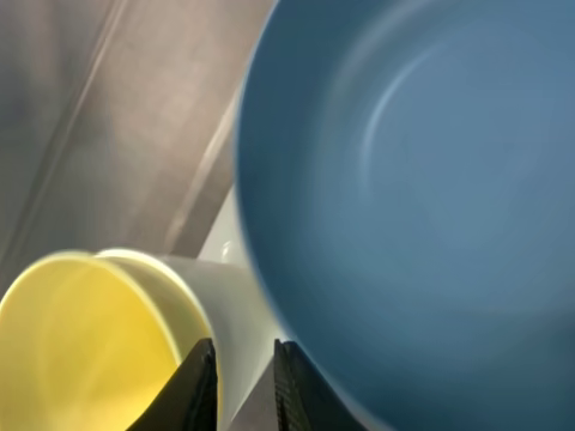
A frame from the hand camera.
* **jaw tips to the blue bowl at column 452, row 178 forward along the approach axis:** 9 cm.
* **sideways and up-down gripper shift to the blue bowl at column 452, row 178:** 9 cm to the right and 1 cm up.
